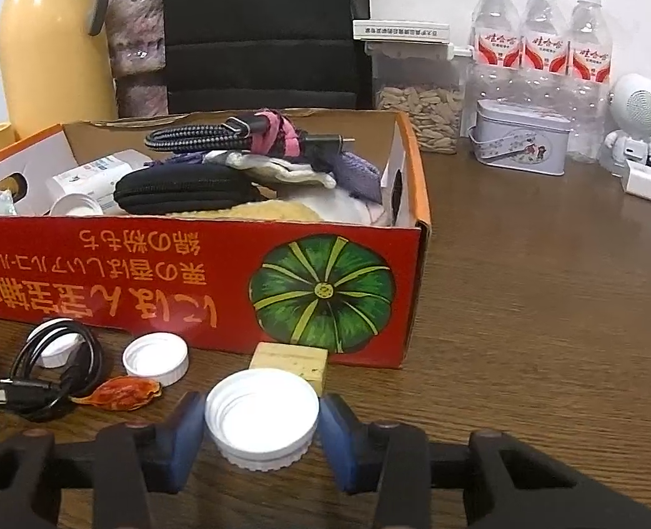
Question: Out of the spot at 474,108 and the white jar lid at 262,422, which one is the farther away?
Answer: spot at 474,108

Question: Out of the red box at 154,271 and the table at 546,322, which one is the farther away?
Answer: table

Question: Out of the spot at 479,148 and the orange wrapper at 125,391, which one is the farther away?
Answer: spot at 479,148

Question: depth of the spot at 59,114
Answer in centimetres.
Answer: 44.5

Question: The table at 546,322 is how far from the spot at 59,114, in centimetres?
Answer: 50.9

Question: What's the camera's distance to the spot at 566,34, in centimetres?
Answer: 47.3

